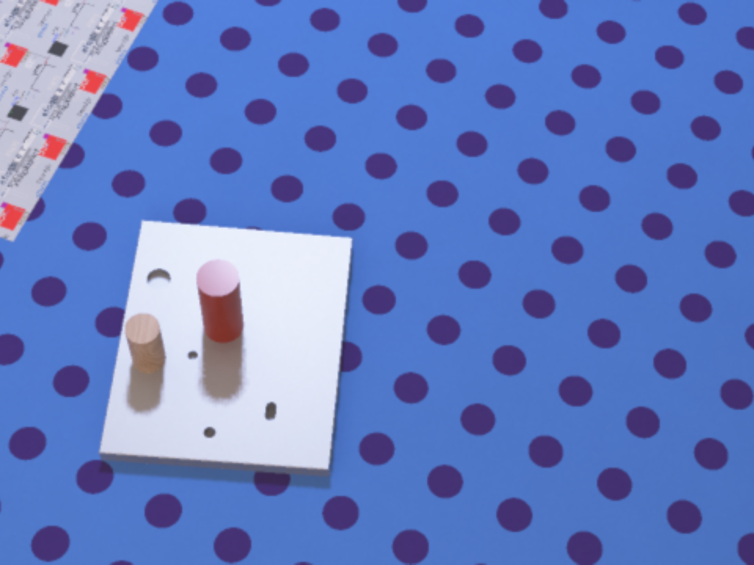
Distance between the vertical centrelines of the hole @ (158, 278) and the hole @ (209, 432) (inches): 3.9 inches
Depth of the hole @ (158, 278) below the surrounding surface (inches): 0.2 inches
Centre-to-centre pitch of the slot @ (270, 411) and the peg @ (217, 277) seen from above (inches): 2.3 inches
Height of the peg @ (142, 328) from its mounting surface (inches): 1.4 inches
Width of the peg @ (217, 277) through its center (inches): 0.9 inches
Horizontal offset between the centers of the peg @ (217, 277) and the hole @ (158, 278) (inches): 1.8 inches
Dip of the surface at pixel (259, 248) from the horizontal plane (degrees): 0°
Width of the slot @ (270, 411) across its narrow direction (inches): 0.2 inches
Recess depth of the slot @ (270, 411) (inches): 0.4 inches
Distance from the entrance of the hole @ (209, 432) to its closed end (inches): 0.2 inches
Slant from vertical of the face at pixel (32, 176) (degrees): 90°
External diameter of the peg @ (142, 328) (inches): 0.7 inches
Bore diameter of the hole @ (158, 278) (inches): 0.5 inches
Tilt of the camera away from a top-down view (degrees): 30°
